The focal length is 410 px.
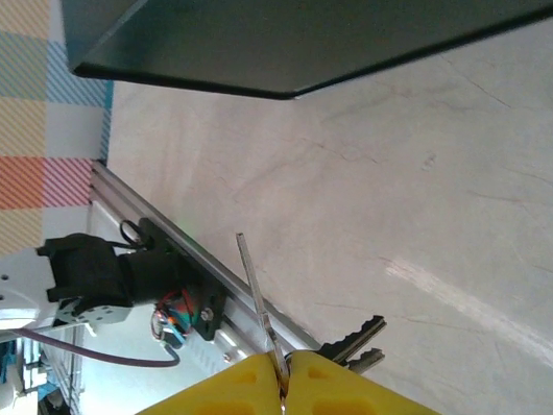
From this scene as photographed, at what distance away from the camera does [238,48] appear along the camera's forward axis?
0.701ft

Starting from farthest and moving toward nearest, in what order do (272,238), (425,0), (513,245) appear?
(272,238)
(513,245)
(425,0)

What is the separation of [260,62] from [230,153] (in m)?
0.174

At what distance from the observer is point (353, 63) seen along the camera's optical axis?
0.861 ft

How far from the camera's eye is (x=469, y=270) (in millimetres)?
241

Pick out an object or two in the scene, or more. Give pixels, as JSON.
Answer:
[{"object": "key", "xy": [259, 289]}]

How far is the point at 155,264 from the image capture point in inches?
17.96

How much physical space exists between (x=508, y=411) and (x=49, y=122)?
68.0 centimetres

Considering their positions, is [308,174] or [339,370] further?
[308,174]

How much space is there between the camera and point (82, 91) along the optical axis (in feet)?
2.132

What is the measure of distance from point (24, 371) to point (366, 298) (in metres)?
1.198

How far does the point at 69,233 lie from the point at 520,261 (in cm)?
70.5

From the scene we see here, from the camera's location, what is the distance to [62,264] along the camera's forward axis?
38.9 centimetres

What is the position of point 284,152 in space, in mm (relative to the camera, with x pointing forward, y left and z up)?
(351, -7, 46)

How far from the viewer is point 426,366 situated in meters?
0.264

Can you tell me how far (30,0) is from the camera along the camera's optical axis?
565 millimetres

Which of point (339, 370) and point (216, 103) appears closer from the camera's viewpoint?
point (339, 370)

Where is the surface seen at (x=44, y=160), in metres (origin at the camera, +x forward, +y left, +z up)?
(0.649, 0.368, 0.075)
